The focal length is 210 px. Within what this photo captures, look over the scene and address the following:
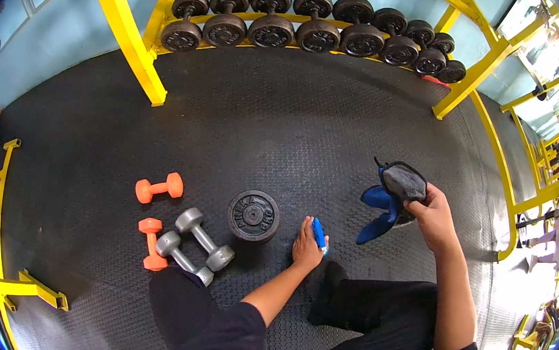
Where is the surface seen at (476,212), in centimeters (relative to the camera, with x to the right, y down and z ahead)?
(118.1, 22.8, 83.3)

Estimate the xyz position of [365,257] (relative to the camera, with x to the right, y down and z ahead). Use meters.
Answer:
(0.321, 0.308, 0.700)

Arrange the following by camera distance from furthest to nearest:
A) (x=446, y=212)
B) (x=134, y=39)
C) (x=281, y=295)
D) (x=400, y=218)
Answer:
(x=134, y=39) → (x=281, y=295) → (x=400, y=218) → (x=446, y=212)

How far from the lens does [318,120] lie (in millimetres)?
866

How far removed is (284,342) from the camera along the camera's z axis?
22.35 inches

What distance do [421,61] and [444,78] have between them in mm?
228

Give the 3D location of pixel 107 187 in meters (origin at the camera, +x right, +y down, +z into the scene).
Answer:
(-0.725, 0.053, 0.669)

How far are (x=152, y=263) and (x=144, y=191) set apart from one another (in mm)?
254

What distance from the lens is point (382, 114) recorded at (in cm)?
94.1

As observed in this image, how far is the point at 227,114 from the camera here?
832 mm

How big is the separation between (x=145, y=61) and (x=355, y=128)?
927 millimetres

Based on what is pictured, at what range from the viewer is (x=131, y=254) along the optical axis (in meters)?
0.611

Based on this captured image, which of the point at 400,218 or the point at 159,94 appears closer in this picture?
the point at 400,218

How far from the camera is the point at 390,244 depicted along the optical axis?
0.719m

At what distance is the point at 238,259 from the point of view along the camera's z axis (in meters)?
0.654

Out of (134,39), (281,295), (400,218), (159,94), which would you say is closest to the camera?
(400,218)

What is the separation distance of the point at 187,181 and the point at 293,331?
66.9 centimetres

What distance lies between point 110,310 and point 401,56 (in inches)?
61.87

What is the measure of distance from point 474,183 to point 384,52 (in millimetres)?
971

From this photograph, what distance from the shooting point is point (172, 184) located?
64.5 centimetres

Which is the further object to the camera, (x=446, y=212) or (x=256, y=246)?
(x=256, y=246)

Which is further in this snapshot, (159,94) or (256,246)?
(159,94)

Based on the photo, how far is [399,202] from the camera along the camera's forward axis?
33.5 cm
